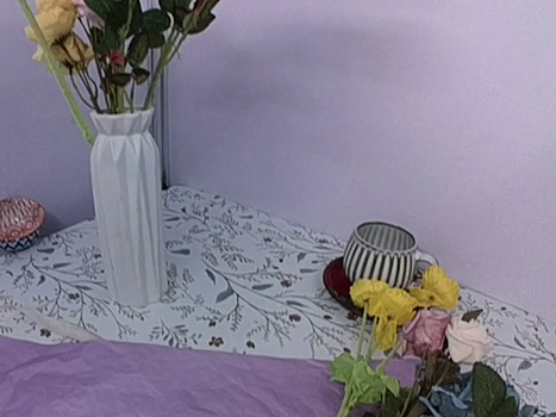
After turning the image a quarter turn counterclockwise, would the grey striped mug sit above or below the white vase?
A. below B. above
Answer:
B.
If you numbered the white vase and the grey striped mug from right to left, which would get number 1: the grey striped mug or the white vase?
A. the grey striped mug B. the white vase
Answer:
A.
